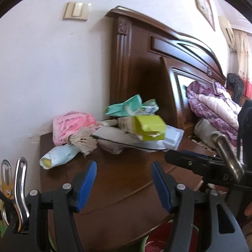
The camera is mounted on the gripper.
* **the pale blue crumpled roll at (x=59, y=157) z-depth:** 0.23 m
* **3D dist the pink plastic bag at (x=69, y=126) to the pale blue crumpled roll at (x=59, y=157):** 0.12 m
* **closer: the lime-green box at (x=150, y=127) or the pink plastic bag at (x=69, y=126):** The lime-green box
